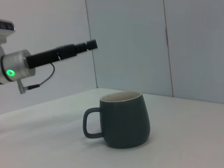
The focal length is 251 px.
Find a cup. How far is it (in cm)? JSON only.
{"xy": [123, 121], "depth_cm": 45.9}
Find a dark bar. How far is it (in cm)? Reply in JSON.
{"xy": [67, 52], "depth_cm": 52.7}
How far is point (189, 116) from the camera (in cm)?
58.5
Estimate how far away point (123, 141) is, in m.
0.461
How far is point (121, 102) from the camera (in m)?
0.460
